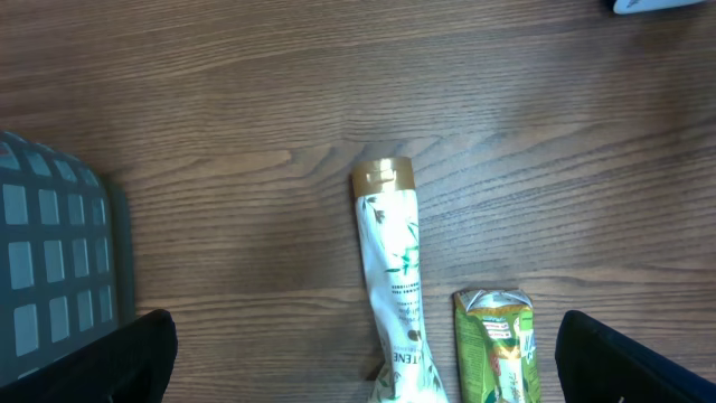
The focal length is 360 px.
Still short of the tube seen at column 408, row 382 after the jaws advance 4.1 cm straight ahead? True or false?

True.

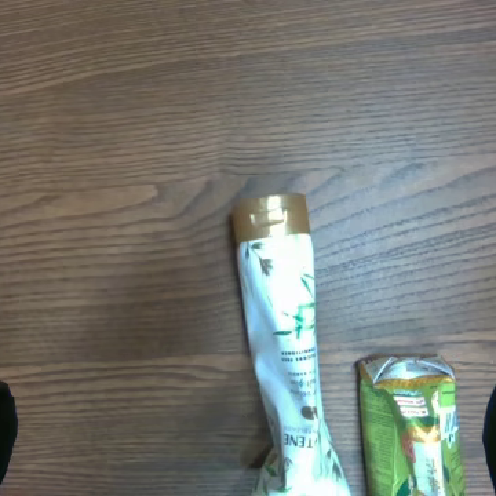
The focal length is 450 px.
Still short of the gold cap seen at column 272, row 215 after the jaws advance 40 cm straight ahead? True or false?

False.

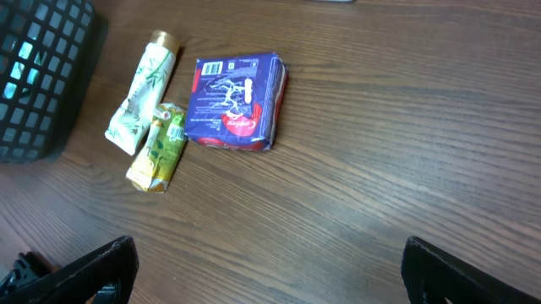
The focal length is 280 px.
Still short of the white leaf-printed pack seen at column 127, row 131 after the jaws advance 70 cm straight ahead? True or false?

False.

